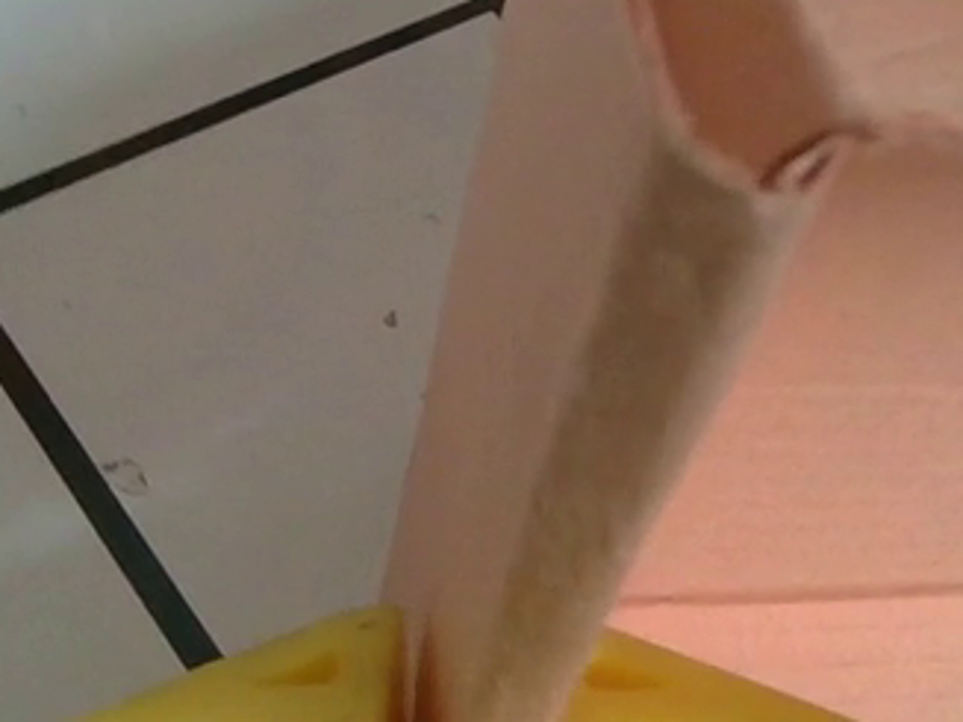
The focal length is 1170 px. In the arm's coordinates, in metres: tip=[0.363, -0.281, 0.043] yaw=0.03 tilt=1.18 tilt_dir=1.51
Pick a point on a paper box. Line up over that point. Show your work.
Paper box: at (808, 19)
Spot straight below the gripper: (462, 669)
Error right in the image ≈ 0.001 m
Error up in the image ≈ 0.004 m
Image right, in the arm's axes = (cos(yaw), sin(yaw)) = (cos(0.03), sin(0.03)) = (1.000, 0.030)
Image up, in the arm's axes = (-sin(yaw), cos(yaw)) = (-0.030, 1.000)
Move = error right × image right + error up × image up = 0.001 × (1.000, 0.030) + 0.004 × (-0.030, 1.000) = (0.001, 0.004) m
New position = tip + move = (0.363, -0.281) + (0.001, 0.004) = (0.364, -0.277) m
Distance to move = √(0.001² + 0.004²) = 0.004 m
Lined up before moving (within 0.02 m)? 0.004 < 0.02, so yes
